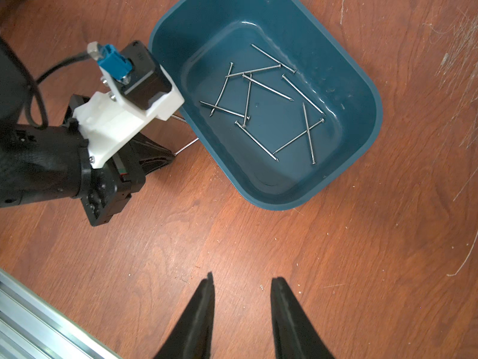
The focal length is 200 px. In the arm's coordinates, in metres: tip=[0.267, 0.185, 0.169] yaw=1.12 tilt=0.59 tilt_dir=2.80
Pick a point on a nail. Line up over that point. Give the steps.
Nail: at (245, 76)
Where the gripper would land: (255, 236)
Gap right in the image ≈ -0.014 m
Gap up in the image ≈ 0.194 m
Image right, in the arm's axes = (cos(yaw), sin(yaw)) = (cos(1.12), sin(1.12)) = (0.436, 0.900)
Image up, in the arm's axes = (-sin(yaw), cos(yaw)) = (-0.900, 0.436)
Move = gap right * image right + gap up * image up = -0.014 * (0.436, 0.900) + 0.194 * (-0.900, 0.436) = (-0.181, 0.072) m
Goal = tip + move = (0.267, 0.185) + (-0.181, 0.072) = (0.086, 0.257) m
Distance to move = sqrt((-0.181)^2 + 0.072^2) = 0.195 m
Lined up before moving (within 0.02 m)? 0.195 >= 0.02, so no
